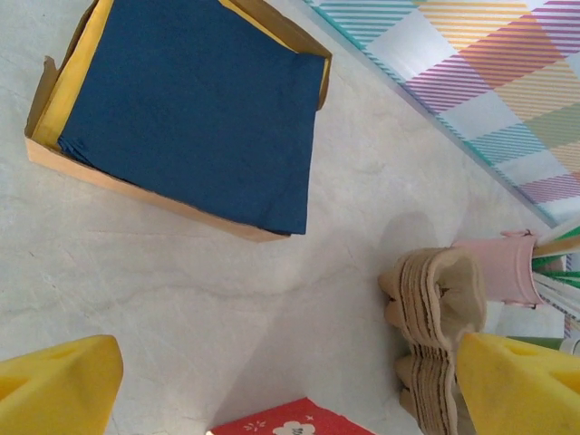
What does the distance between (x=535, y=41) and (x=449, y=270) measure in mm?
299

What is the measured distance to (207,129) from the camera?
30.8cm

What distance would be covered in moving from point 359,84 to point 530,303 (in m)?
0.36

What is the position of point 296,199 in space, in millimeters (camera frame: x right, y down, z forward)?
(11, -17, 320)

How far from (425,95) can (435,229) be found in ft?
0.70

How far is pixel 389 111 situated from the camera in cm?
50.1

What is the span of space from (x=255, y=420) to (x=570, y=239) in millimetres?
386

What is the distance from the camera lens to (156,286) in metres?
0.30

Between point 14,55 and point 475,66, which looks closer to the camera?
point 14,55

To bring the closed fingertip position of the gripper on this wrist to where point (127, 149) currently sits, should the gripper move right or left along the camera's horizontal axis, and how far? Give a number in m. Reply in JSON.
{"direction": "left", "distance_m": 0.118}

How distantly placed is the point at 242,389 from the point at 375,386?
0.582 ft

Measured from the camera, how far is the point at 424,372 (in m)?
0.38

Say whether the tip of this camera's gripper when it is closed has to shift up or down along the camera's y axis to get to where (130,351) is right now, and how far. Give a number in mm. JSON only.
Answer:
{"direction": "down", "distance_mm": 72}

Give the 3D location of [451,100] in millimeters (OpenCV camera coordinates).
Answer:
(260, -185, 551)

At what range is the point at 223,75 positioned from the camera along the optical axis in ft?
1.06

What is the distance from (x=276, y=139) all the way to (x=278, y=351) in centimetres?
21.0

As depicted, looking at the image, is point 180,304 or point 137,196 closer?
point 137,196

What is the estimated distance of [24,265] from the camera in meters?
0.26

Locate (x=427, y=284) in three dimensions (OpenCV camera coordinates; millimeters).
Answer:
(145, 67, 361)

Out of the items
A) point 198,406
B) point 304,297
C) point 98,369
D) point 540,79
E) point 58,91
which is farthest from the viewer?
point 540,79

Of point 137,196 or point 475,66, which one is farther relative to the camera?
point 475,66

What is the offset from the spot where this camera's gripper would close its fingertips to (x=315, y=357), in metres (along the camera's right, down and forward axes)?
(0.032, 0.114, 0.288)

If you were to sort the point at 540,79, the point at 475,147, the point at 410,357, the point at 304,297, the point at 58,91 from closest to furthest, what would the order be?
the point at 58,91, the point at 304,297, the point at 410,357, the point at 540,79, the point at 475,147

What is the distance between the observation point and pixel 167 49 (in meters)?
0.30

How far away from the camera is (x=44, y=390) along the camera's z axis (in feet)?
0.21

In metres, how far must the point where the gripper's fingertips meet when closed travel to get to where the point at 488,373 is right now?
0.05

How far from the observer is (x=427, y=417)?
1.233ft
